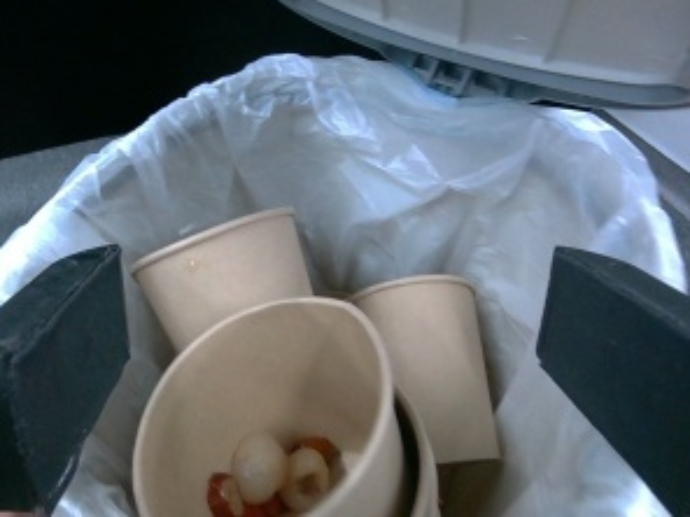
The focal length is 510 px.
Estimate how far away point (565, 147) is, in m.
0.196
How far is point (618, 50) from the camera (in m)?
0.160
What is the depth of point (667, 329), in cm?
6.8
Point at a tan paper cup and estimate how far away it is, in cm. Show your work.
Position in the image: (231, 268)
Endpoints: (152, 307), (300, 244)
Size in pixels = √((300 − 152)² + (307 − 244)²) = 161 px
Actual size ≈ 6.4 cm
Depth = focal length × actual size / size in pixels = 510 × 6.4 / 161 = 20.3 cm
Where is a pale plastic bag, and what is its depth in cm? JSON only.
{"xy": [432, 182], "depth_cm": 22.2}
